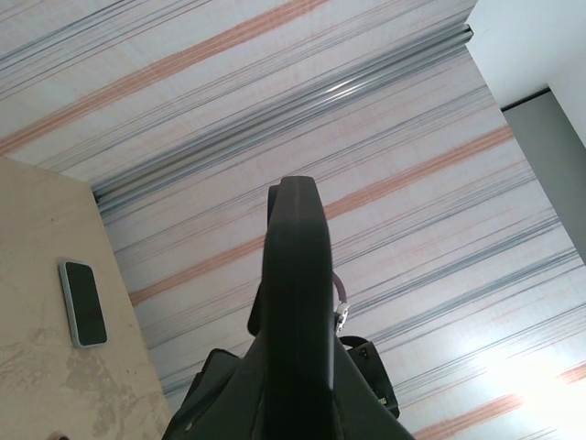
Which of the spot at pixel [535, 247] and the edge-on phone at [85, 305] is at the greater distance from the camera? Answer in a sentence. Seen from the camera, of the spot at pixel [535, 247] and the edge-on phone at [85, 305] the further one is the spot at pixel [535, 247].
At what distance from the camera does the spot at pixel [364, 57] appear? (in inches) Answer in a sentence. Looking through the camera, the spot at pixel [364, 57] is about 30.5 in away.
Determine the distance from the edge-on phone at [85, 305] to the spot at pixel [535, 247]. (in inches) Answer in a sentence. The Euclidean distance from the edge-on phone at [85, 305] to the spot at pixel [535, 247] measures 36.0 in.
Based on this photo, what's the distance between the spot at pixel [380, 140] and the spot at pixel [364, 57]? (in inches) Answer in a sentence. The 3D distance between the spot at pixel [380, 140] and the spot at pixel [364, 57] comes to 7.3 in.
